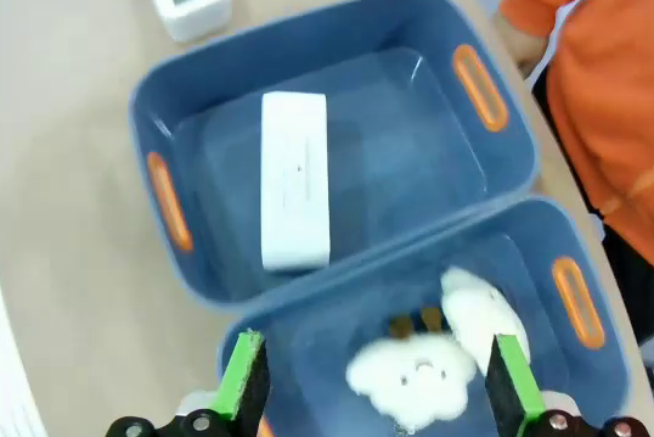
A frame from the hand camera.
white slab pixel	(294, 180)
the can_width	not in this picture
